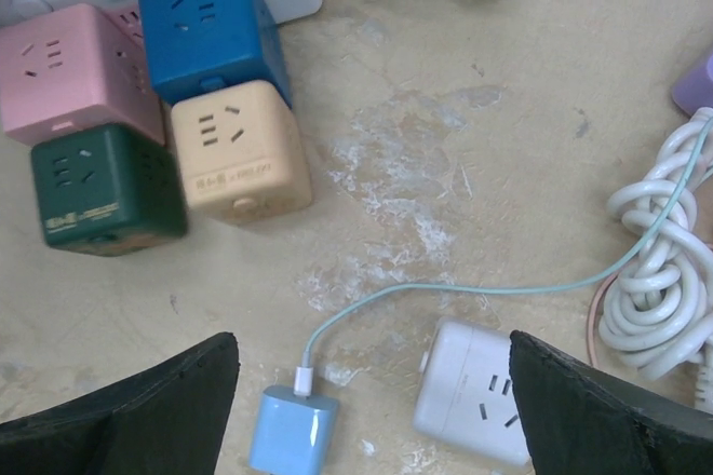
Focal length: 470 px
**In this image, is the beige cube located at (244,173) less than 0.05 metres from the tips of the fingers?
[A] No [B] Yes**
A

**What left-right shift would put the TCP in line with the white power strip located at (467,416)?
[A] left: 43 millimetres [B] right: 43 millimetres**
B

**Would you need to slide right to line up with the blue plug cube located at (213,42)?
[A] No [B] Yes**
A

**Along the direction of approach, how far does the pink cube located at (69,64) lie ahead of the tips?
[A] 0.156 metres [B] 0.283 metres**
A

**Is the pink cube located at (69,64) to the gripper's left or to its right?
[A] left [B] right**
A

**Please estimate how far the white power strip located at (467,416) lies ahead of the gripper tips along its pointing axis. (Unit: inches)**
0.6 inches

